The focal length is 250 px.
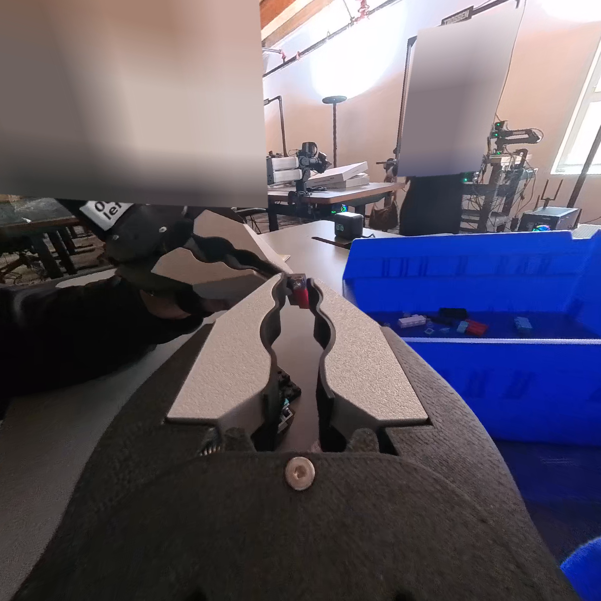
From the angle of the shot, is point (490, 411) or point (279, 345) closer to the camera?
point (490, 411)

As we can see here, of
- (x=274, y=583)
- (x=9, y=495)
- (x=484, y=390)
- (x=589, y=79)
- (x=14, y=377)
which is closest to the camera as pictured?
(x=274, y=583)

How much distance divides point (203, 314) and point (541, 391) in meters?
0.238

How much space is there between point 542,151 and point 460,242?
3787mm

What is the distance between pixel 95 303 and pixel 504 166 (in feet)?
10.277

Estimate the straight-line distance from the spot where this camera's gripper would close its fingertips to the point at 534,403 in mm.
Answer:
171

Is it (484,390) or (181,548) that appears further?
(484,390)

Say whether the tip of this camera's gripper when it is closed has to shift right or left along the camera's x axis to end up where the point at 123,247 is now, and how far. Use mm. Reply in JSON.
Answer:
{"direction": "left", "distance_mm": 133}

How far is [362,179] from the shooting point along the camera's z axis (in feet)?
5.776

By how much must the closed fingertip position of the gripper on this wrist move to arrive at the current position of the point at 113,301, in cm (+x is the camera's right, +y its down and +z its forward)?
(-20.0, 1.6, 12.0)

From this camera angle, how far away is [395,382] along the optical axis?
7.5cm

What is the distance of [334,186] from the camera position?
5.725 feet

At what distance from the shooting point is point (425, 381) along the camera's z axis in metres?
0.075

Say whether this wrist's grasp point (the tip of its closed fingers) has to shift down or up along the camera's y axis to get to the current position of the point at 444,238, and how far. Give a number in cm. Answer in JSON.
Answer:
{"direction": "up", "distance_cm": 6.1}

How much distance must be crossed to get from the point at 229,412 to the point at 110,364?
30.8 cm

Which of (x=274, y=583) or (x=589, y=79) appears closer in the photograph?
(x=274, y=583)

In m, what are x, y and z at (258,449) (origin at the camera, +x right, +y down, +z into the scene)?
(-0.032, 0.113, 0.191)

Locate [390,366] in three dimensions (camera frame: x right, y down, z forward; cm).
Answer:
(2.9, 2.1, 8.0)

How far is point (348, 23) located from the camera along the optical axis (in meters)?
3.690

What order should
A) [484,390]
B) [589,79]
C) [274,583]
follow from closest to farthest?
[274,583], [484,390], [589,79]

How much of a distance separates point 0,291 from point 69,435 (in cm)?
18.0

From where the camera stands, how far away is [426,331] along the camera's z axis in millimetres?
303

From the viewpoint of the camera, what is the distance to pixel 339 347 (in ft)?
0.282

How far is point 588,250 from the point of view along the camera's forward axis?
0.293m

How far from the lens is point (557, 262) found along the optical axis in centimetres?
30.2

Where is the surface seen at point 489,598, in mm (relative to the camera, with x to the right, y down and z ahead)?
(28, 44, 38)

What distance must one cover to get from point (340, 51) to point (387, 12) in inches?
31.63
